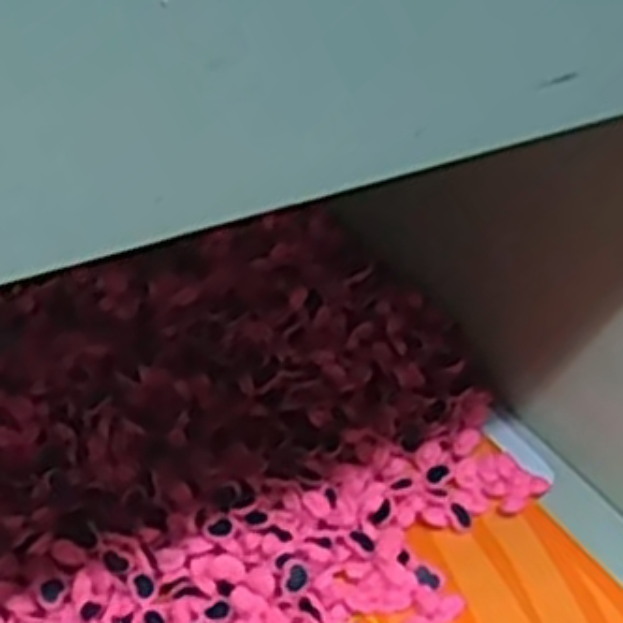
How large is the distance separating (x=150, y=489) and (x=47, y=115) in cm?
25.3

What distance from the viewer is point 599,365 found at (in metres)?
0.475

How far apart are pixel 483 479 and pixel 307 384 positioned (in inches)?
3.15

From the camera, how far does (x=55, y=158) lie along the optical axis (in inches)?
8.61

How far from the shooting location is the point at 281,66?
0.235 m

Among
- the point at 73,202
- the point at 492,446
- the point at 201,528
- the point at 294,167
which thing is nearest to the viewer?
the point at 73,202

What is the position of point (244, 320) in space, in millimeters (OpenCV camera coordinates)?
(-28, 4, 532)

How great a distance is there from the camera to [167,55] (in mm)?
220

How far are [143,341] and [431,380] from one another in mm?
120

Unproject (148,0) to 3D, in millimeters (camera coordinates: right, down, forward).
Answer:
(-27, -51, 213)

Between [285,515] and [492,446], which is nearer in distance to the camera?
[285,515]

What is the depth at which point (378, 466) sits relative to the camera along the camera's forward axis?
47.7cm

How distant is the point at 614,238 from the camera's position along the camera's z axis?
440 millimetres

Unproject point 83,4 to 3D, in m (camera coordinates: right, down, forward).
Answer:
(-0.037, -0.049, 0.207)

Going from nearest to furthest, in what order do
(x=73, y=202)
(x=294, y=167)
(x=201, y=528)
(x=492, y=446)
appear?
(x=73, y=202) → (x=294, y=167) → (x=201, y=528) → (x=492, y=446)

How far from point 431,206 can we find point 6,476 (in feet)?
0.653

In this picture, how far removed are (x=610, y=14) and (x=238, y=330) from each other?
0.929 feet

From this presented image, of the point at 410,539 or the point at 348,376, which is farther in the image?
the point at 348,376

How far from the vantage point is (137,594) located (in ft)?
1.378

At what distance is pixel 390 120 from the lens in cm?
26.2

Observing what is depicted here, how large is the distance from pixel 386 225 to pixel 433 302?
0.040 metres

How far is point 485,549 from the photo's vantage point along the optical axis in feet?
1.510

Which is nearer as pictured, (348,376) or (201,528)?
(201,528)
